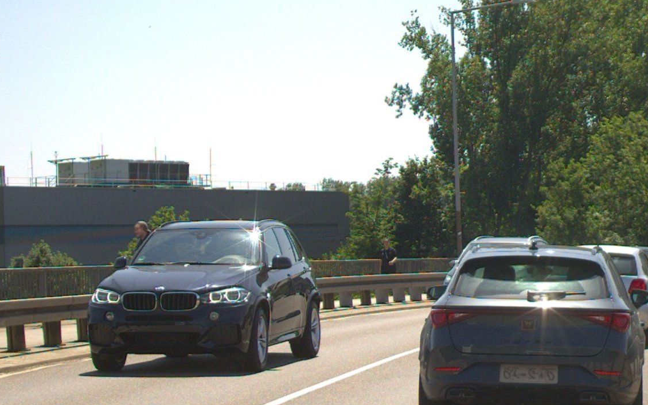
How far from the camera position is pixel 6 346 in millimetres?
26421

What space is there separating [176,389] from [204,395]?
0.93 metres

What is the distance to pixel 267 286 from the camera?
22.5 meters

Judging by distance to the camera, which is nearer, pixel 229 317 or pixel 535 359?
pixel 535 359

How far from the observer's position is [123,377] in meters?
21.8

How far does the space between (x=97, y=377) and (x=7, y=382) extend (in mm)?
1248

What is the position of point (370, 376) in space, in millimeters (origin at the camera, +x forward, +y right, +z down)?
(22162, 518, 1946)

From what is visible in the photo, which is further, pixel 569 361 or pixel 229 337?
pixel 229 337

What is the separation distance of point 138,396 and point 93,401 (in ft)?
2.09

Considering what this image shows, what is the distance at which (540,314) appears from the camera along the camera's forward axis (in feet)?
47.1

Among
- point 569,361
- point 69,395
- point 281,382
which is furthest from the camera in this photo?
point 281,382

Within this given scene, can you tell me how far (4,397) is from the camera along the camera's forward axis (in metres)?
18.8

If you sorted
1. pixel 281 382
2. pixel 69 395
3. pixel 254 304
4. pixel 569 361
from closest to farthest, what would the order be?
pixel 569 361
pixel 69 395
pixel 281 382
pixel 254 304

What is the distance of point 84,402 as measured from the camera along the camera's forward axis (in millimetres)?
18038

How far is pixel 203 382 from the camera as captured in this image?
20.8 metres

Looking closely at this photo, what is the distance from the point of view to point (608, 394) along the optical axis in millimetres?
13903

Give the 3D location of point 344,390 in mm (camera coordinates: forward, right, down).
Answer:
(19866, 213, 1894)

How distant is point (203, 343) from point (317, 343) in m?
3.14

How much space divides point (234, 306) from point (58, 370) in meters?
2.13

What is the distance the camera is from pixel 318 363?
24.3 meters

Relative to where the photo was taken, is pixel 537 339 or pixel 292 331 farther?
pixel 292 331

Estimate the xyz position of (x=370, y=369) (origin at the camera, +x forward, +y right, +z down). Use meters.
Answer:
(23.21, 0.54, 1.96)

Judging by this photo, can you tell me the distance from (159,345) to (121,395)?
132 inches
